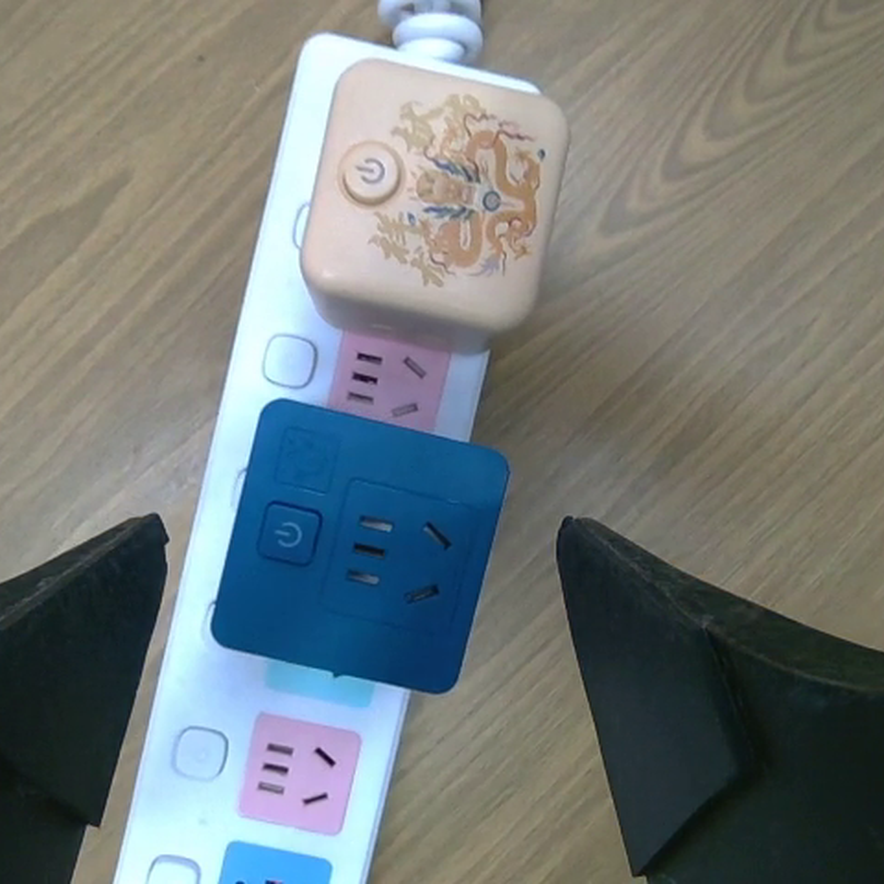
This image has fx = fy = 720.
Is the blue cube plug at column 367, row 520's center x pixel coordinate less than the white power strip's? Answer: no
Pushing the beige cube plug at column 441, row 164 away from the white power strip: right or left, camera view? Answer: right
